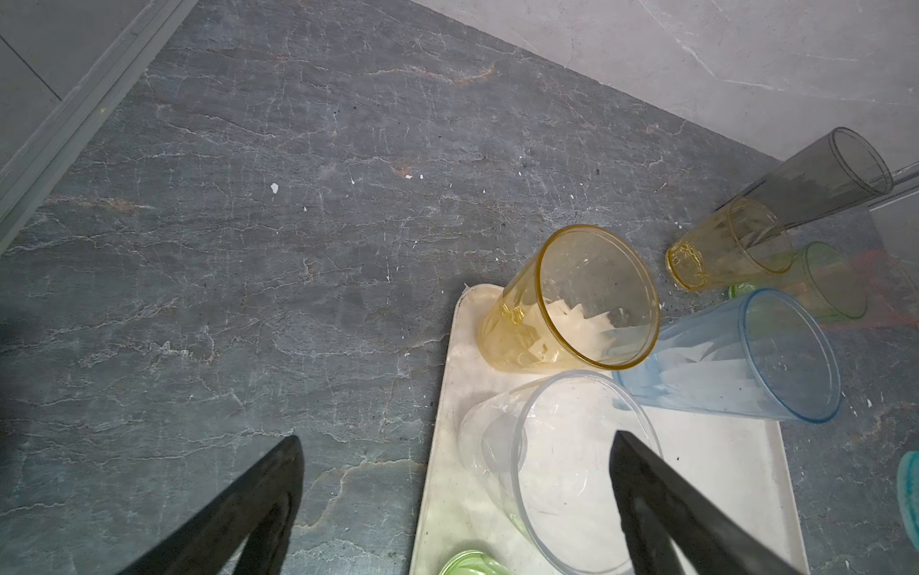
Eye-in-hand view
what sideways move puts the gripper in line with the tray located at (722, 452)? [cm] right 27.6 cm
Would the gripper still be short of the tray located at (722, 452) after advancing 36 cm in the direction it points? no
